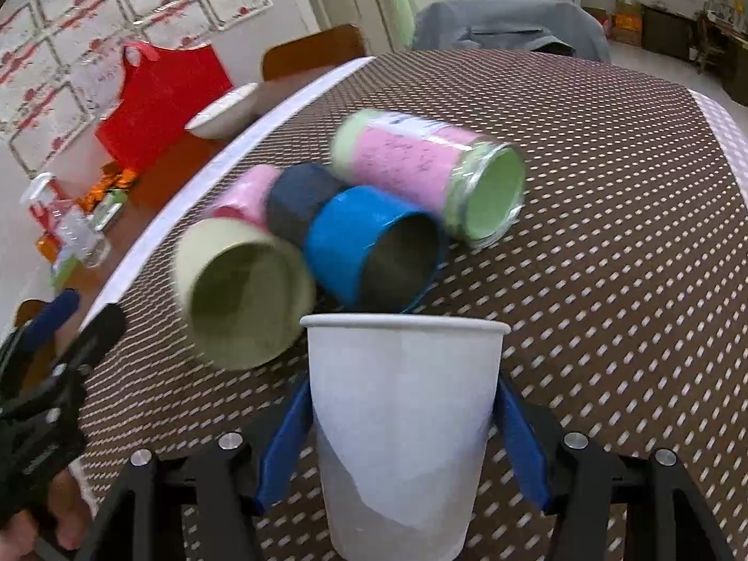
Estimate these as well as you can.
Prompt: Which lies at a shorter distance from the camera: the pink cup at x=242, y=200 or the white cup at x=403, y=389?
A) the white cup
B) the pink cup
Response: A

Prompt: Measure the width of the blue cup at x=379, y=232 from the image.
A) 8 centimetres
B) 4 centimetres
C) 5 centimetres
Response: A

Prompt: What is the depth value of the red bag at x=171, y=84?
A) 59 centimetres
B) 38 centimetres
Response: A

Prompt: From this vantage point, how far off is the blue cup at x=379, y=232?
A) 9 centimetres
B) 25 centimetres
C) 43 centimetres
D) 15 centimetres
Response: D

